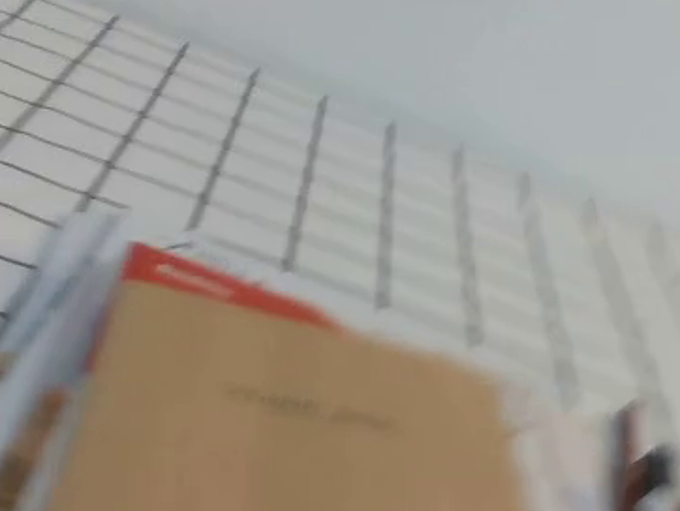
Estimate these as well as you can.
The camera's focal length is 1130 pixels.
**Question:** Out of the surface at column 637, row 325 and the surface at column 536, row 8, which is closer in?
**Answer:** Of the surface at column 637, row 325 and the surface at column 536, row 8, nearest the camera position is the surface at column 637, row 325.

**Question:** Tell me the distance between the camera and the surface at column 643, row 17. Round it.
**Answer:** The surface at column 643, row 17 lies at roughly 71 centimeters from the camera.

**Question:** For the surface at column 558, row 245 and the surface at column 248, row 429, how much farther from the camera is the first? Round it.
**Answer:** The distance from the camera to the surface at column 558, row 245 exceeds that to the surface at column 248, row 429 by 34 centimeters.

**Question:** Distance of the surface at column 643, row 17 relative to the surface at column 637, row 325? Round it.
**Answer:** The straight-line distance between the surface at column 637, row 325 and the surface at column 643, row 17 is 21 centimeters.

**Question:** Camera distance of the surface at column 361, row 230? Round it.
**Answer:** The z-distance from the camera to the surface at column 361, row 230 is 59 centimeters.

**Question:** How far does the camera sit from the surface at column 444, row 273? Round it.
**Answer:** The depth of the surface at column 444, row 273 is 58 centimeters.

